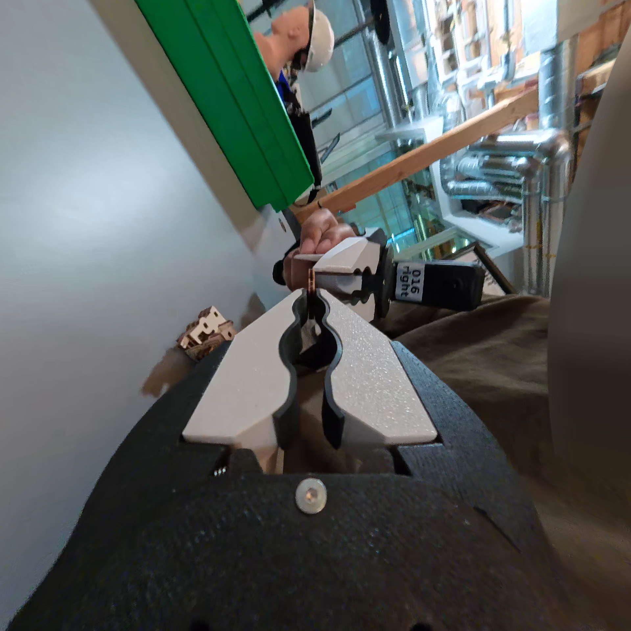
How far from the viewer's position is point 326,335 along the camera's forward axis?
0.103 metres

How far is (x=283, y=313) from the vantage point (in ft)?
0.362

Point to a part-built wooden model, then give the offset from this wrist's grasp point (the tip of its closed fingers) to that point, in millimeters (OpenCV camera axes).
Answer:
[206,333], offset (-60, 24, -7)

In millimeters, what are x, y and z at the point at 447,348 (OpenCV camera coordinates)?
(166, 42, 334)

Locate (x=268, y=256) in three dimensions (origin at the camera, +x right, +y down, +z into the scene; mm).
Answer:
(-68, -85, 381)

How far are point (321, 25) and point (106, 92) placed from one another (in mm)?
1674

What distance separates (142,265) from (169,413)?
11.2 centimetres

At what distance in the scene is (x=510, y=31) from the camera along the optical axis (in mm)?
2066

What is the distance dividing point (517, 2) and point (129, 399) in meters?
3.404

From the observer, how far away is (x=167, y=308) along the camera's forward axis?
0.152 metres

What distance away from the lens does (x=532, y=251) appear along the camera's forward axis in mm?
2581

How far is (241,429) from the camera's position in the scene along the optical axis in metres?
0.065

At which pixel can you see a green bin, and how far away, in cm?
(232, 102), 34.5 cm

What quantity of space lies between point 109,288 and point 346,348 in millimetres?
114

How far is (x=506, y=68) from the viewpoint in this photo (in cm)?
222.8

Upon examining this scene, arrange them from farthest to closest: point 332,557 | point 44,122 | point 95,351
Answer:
point 44,122 > point 95,351 > point 332,557

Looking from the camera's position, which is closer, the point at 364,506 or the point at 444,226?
the point at 364,506

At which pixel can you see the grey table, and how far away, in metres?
(85, 204), 0.129 metres

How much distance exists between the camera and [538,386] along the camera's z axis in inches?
9.59

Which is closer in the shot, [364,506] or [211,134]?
[364,506]
